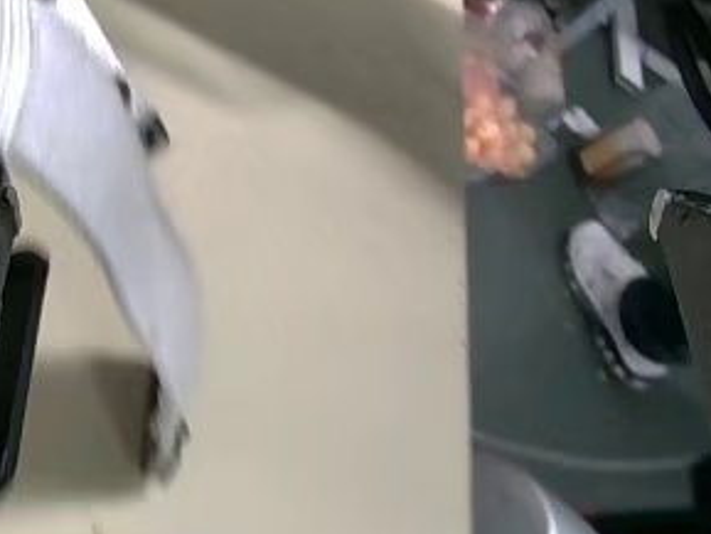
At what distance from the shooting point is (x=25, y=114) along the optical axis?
9.6cm

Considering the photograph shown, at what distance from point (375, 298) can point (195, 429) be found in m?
0.062

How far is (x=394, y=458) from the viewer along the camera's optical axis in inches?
8.32

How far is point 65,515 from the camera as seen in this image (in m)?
0.158

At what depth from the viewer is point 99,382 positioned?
170mm

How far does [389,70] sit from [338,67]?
2.0 cm

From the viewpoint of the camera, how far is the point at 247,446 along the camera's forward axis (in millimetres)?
187

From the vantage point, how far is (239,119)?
0.223 m

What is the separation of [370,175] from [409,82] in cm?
4.2

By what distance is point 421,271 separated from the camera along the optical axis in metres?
0.243

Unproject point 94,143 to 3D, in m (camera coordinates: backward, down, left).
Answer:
(-0.111, -0.014, 0.031)

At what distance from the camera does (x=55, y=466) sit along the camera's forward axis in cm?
16.0

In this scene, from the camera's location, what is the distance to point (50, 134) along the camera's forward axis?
10.1 centimetres

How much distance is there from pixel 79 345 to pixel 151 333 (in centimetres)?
4.0

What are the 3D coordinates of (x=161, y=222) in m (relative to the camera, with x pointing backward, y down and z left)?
(-0.135, -0.006, 0.028)

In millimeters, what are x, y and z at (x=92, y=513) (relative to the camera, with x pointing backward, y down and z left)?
(-161, 40, 44)
